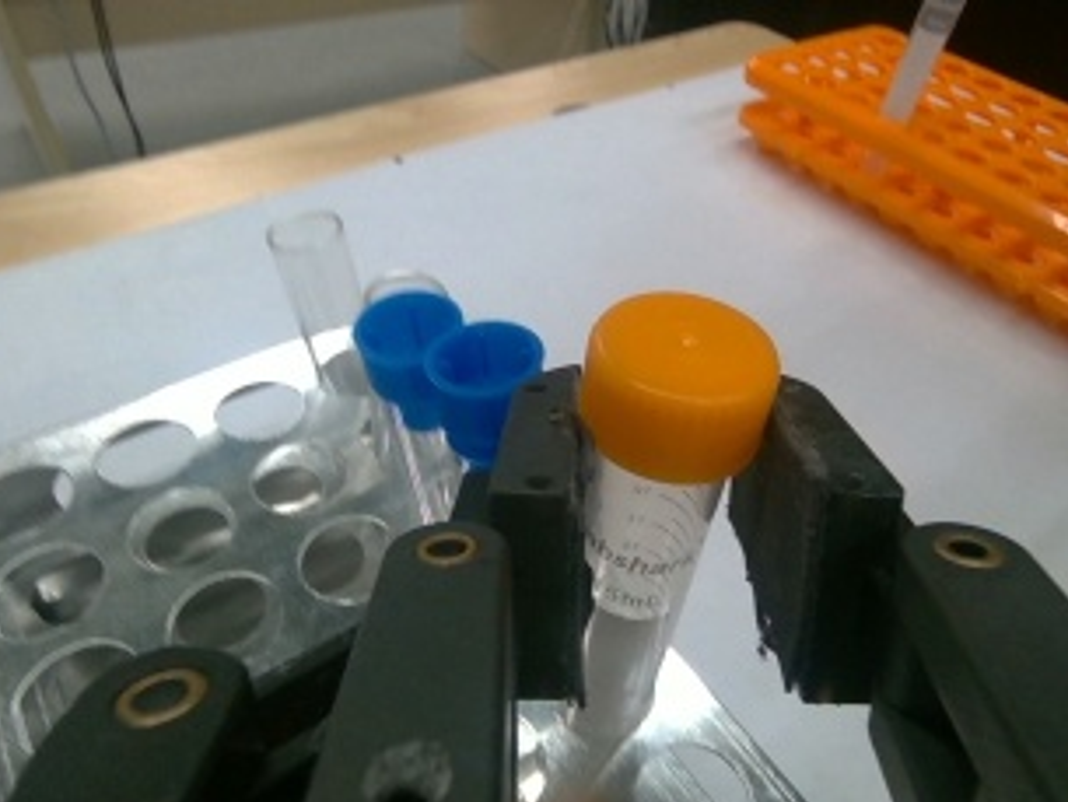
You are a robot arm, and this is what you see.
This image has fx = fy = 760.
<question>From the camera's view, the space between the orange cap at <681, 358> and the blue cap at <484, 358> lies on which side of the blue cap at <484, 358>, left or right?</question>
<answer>right</answer>
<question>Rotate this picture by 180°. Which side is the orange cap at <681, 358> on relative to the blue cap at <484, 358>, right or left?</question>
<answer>left</answer>
